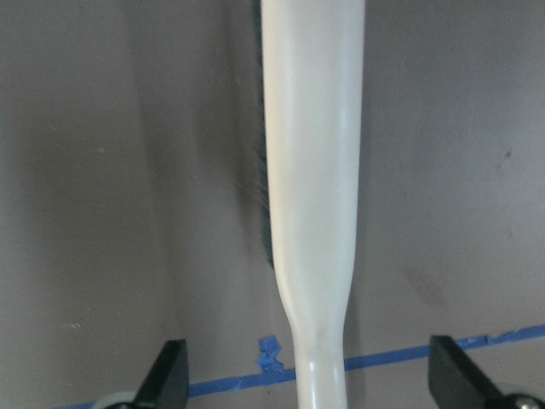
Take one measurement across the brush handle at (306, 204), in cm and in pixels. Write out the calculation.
Real span ≈ 3.8 cm
Endpoints: (269, 204), (357, 204)
Span in pixels = 357 − 269 = 88 px
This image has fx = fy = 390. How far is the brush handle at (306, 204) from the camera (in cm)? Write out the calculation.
Distance = focal length × real span / span in pixels = 390 × 3.8 / 88 = 16.8 cm
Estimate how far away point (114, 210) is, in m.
0.206
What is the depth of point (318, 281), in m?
0.179
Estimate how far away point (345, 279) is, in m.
0.182
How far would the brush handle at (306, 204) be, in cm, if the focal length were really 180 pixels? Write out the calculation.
Distance = focal length × real span / span in pixels = 180 × 3.8 / 88 = 7.8 cm
